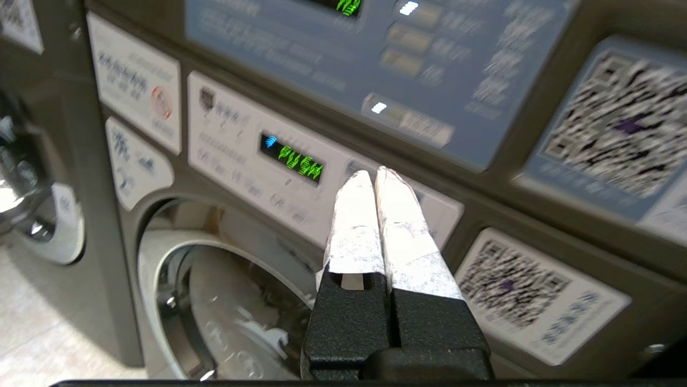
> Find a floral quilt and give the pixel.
not in view
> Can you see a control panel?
yes
